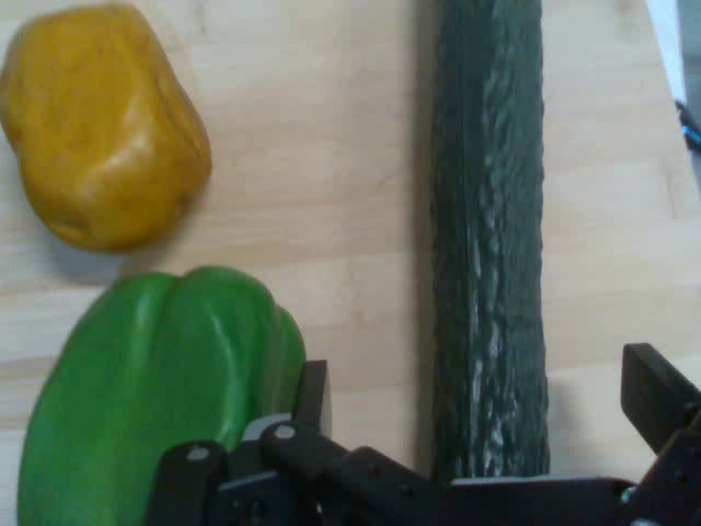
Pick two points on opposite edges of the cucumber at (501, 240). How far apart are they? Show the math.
Real span ≈ 3.5 cm
Endpoints: (432, 241), (541, 240)
Span in pixels = sqrt((541 - 432)^2 + (241 - 240)^2) = 109 px
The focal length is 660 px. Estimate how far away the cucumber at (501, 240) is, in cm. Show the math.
Distance = focal length * real span / span in pixels = 660 * 3.5 / 109 = 21.2 cm
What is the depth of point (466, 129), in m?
0.221
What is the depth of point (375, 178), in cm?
26.7
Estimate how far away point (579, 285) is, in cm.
25.0
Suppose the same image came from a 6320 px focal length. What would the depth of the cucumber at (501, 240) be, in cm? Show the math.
Distance = focal length * real span / span in pixels = 6320 * 3.5 / 109 = 202.9 cm
